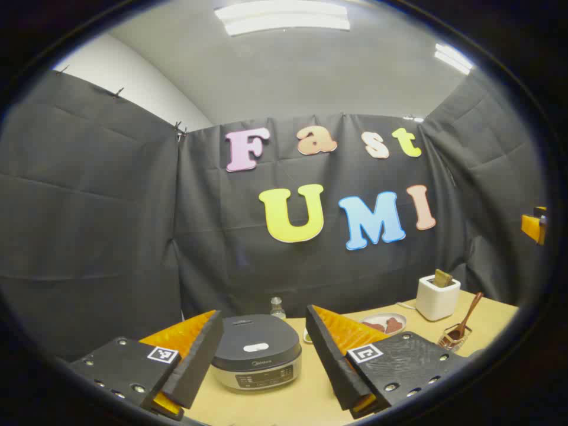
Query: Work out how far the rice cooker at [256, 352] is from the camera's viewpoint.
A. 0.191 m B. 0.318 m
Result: B
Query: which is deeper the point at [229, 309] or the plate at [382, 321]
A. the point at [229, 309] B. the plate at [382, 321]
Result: A
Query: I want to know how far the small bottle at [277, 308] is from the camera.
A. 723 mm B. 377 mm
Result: A
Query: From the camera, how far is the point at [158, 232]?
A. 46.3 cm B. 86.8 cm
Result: B
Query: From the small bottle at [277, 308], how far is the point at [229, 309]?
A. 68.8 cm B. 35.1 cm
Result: B
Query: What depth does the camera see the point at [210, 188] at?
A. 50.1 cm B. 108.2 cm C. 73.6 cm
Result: B
